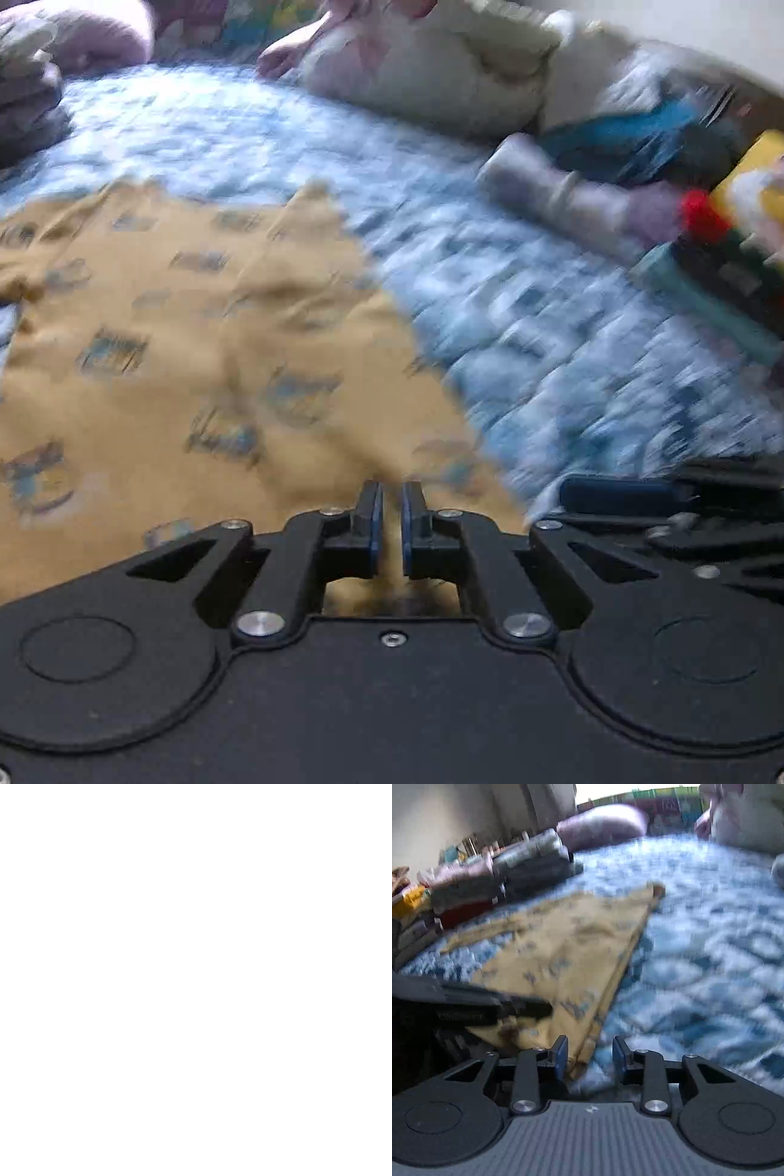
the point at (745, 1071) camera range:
112 mm
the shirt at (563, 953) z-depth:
271 mm
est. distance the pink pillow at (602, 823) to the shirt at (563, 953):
1258 mm
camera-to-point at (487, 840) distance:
1790 mm
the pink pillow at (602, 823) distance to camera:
1121 mm
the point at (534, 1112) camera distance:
52 mm
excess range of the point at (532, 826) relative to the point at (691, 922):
1475 mm
